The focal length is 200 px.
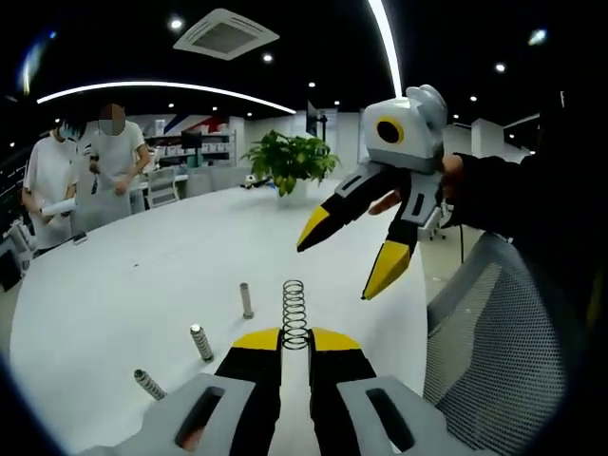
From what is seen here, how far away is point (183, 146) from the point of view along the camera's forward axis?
3.329 metres

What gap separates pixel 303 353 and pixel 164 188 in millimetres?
3124

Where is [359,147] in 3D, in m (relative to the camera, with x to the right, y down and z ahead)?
(1.686, -2.511, 5.130)

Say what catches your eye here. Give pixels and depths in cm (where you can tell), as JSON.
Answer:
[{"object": "loaded pin", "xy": [199, 342], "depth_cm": 17.9}, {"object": "coil spring", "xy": [296, 313]}]

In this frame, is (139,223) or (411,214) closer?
(411,214)

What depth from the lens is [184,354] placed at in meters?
0.191

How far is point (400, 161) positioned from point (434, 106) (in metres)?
0.067

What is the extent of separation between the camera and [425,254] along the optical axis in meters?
2.150

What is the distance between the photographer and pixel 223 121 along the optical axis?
5.624 metres

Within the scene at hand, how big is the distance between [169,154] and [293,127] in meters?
3.788

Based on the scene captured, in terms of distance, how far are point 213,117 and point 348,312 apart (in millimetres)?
7070

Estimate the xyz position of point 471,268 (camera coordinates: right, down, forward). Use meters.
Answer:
(0.266, 0.050, 0.224)

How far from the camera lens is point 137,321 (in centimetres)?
21.9

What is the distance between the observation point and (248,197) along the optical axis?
42.74 inches

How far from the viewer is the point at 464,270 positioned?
0.239 meters

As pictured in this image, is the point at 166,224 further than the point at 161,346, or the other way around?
the point at 166,224

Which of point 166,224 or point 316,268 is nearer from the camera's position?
point 316,268

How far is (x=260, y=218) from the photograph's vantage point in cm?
71.0
